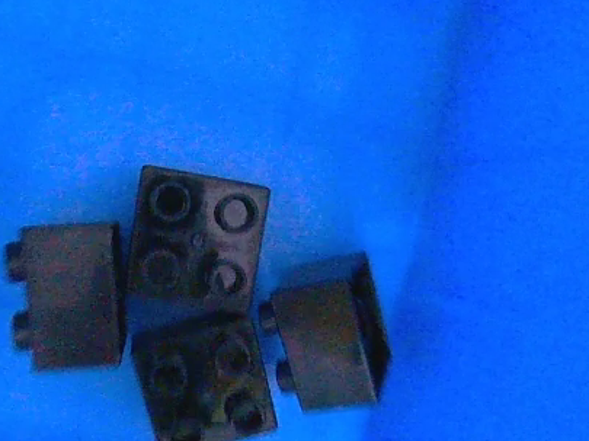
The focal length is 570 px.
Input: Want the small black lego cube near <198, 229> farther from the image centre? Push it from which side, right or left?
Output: right
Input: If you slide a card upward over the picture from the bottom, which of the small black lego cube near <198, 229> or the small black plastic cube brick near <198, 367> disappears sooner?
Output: the small black plastic cube brick
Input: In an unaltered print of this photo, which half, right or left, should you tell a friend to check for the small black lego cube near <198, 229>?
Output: left
